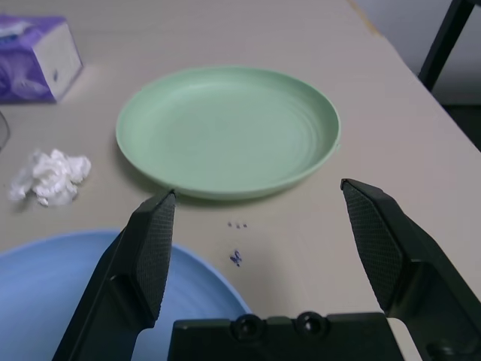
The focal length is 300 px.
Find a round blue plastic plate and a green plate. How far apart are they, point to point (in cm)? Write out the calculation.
Round blue plastic plate: at (46, 274), depth ~ 17.8 cm
Green plate: at (214, 133), depth ~ 27.6 cm
Difference in the image plane ~ 13.8 cm
Depth difference = 27.6 - 17.8 = 9.8 cm
Total distance = sqrt(difference in the image plane**2 + depth difference**2) = sqrt(13.8**2 + 9.8**2) = 16.9 cm
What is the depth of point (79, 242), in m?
0.185
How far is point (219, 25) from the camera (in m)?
0.488
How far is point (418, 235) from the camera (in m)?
0.081
